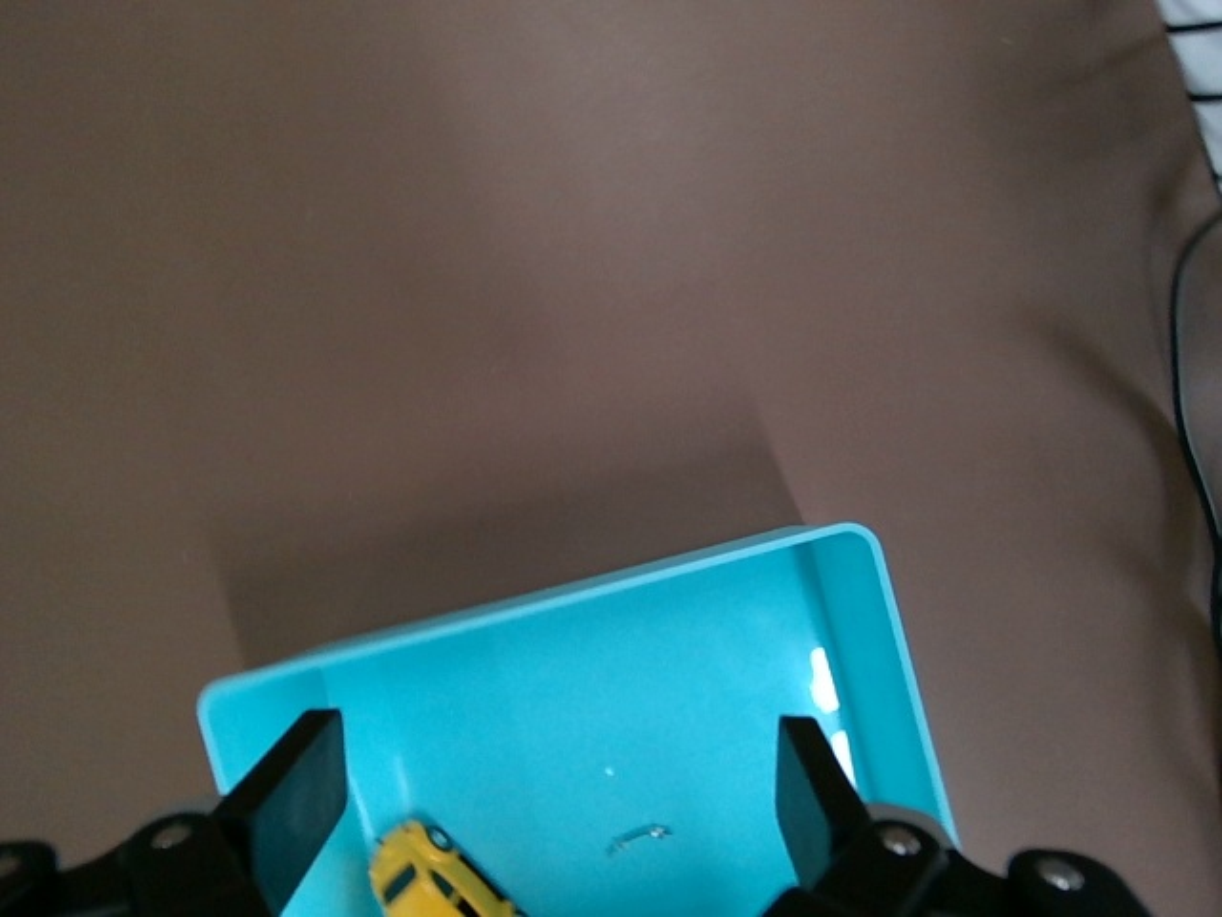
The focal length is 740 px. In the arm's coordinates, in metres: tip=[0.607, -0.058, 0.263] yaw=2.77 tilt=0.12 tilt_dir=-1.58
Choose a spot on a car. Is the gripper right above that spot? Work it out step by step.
Car: at (442, 881)
Spot straight below the gripper: (605, 588)
Error right in the picture ≈ -0.096 m
Error up in the picture ≈ -0.175 m
Picture right, in the arm's axes = (cos(yaw), sin(yaw)) = (cos(2.77), sin(2.77)) = (-0.932, 0.363)
Picture up, in the arm's axes = (-sin(yaw), cos(yaw)) = (-0.363, -0.932)
Move = error right × picture right + error up × picture up = -0.096 × (-0.932, 0.363) + (-0.175) × (-0.363, -0.932) = (0.153, 0.128) m
New position = tip + move = (0.607, -0.058) + (0.153, 0.128) = (0.760, 0.070) m
Distance to move = √(0.153² + 0.128²) = 0.199 m
Lined up (within 0.02 m)? 0.199 ≥ 0.02, so no
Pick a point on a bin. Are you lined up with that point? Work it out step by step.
Bin: at (898, 652)
Spot straight below the gripper: (605, 588)
Error right in the picture ≈ 0.135 m
Error up in the picture ≈ -0.031 m
Picture right, in the arm's axes = (cos(yaw), sin(yaw)) = (cos(2.77), sin(2.77)) = (-0.932, 0.363)
Picture up, in the arm's axes = (-sin(yaw), cos(yaw)) = (-0.363, -0.932)
Move = error right × picture right + error up × picture up = 0.135 × (-0.932, 0.363) + (-0.031) × (-0.363, -0.932) = (-0.115, 0.078) m
New position = tip + move = (0.607, -0.058) + (-0.115, 0.078) = (0.492, 0.020) m
Distance to move = √((-0.115)² + 0.078²) = 0.139 m
Lined up (within 0.02 m)? 0.139 ≥ 0.02, so no
